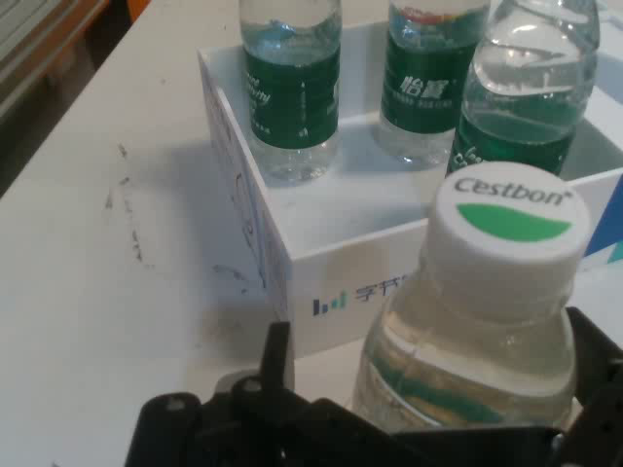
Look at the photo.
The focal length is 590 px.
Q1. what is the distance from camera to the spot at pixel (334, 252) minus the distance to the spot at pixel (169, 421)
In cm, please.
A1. roughly 15.2 cm

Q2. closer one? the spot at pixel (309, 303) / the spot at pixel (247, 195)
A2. the spot at pixel (309, 303)

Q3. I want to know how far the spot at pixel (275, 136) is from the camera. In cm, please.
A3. roughly 38.0 cm

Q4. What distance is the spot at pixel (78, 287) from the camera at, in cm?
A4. roughly 35.1 cm

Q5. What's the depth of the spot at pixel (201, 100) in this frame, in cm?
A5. roughly 49.2 cm

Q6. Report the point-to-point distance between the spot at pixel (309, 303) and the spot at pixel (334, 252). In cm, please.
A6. roughly 3.5 cm

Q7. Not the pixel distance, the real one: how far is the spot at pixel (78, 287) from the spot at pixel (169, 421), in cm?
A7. roughly 26.2 cm

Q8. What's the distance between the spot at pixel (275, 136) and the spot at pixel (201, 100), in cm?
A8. roughly 14.0 cm

